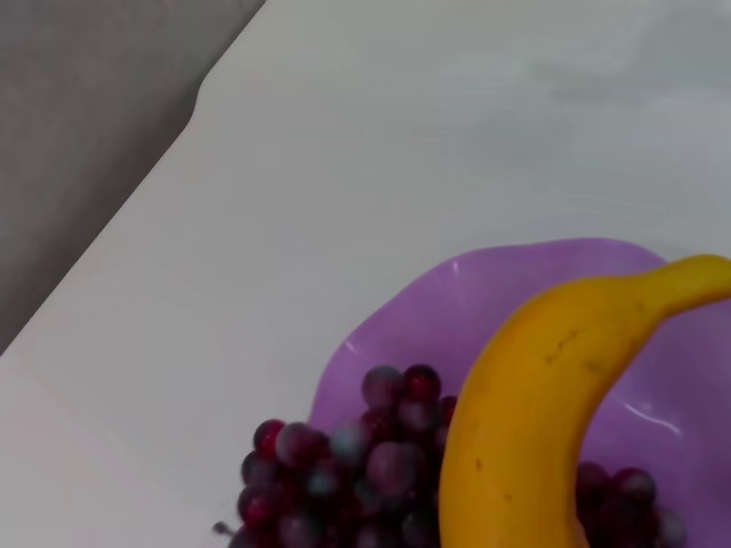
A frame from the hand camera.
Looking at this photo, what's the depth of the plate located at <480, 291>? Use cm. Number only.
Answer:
34.9
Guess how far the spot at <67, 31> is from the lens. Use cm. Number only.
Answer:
51.4
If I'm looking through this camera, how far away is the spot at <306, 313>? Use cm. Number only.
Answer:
41.2
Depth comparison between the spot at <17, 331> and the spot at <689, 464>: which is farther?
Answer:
spot at <17, 331>
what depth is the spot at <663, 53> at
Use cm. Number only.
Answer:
40.0
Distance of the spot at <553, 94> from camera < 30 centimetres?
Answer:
nope
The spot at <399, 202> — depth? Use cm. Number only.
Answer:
42.7
